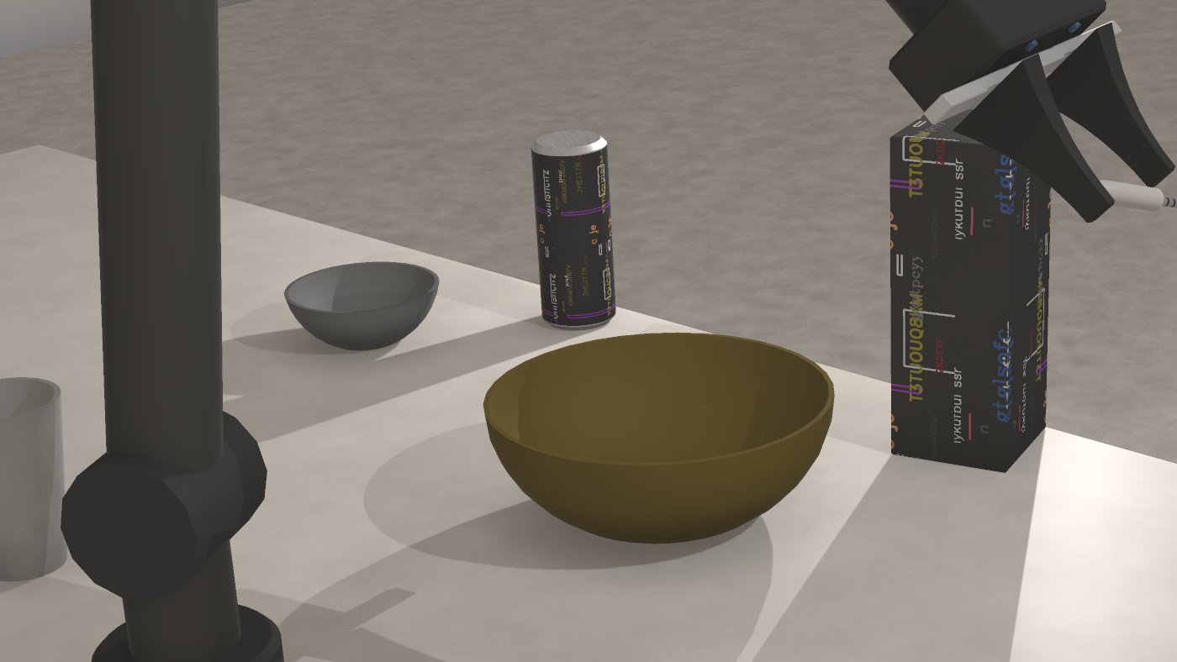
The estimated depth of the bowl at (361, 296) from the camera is 5.0 ft.
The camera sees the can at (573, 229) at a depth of 4.8 ft.
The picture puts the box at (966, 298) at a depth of 3.9 ft.
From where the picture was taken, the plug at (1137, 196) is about 2.6 ft away.
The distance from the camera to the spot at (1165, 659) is 3.3 ft.
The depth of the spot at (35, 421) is 3.7 ft.
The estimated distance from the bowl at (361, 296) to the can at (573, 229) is 0.6 ft.
